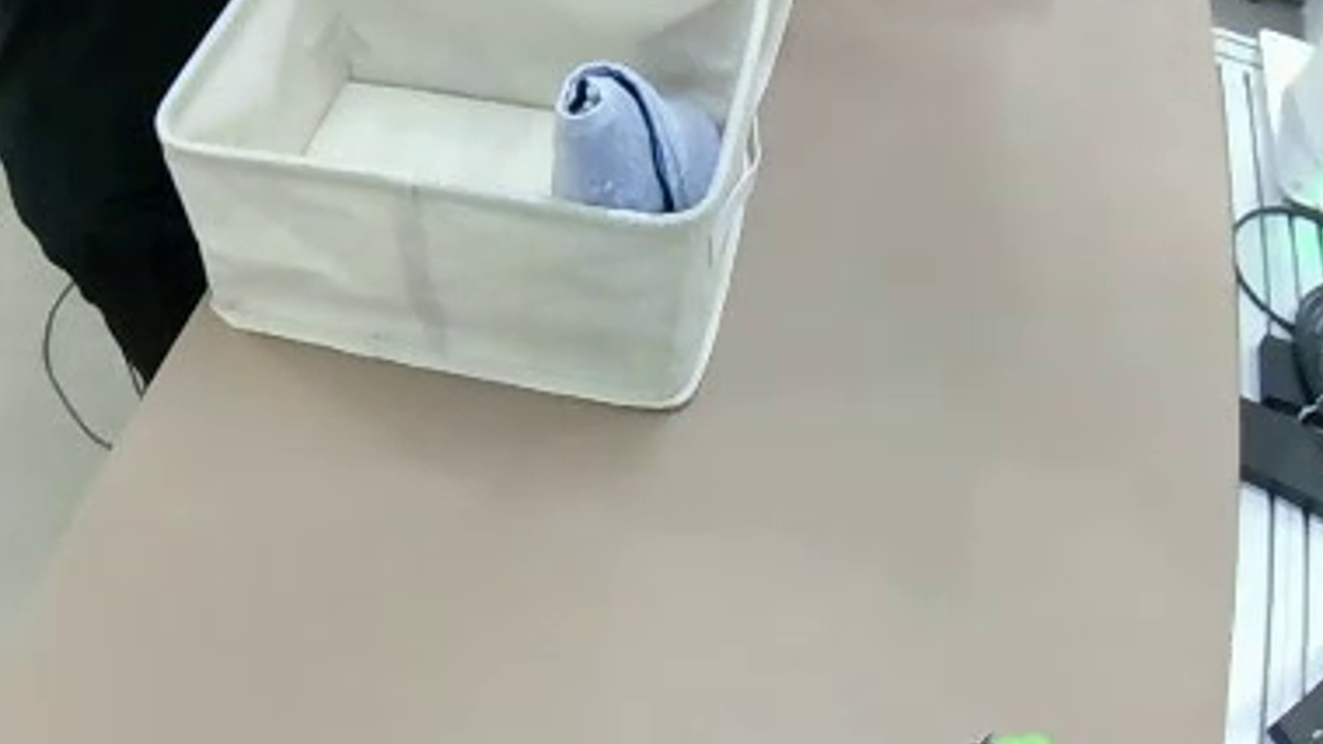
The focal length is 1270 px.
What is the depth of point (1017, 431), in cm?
64.4
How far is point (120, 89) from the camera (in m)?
0.776
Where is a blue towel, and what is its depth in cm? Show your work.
Position in the image: (640, 151)
Endpoints: (629, 207), (645, 82)
Size in the image = sqrt((645 - 629)^2 + (207 - 82)^2) = 126 px
True size ≈ 5.8 cm
Distance = focal length * true size / size in the image = 1270 * 5.8 / 126 = 58.5 cm
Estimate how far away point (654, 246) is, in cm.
56.0
